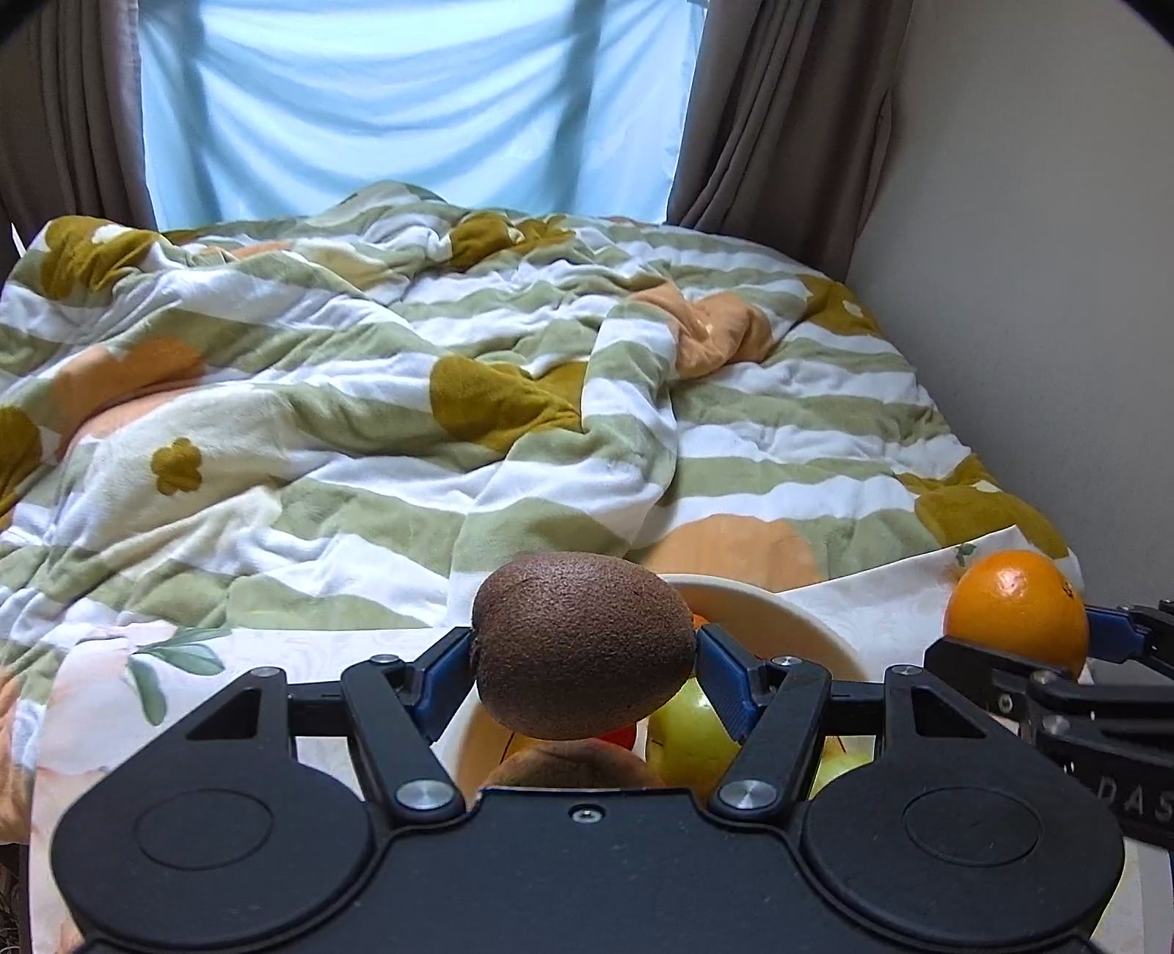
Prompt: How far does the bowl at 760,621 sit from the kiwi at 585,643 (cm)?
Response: About 14.2 cm

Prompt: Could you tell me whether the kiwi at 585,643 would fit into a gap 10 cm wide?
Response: Yes

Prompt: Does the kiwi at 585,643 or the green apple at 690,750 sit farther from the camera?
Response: The green apple

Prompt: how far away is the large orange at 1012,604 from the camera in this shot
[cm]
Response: About 12.1 cm

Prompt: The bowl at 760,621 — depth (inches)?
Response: About 9.2 in

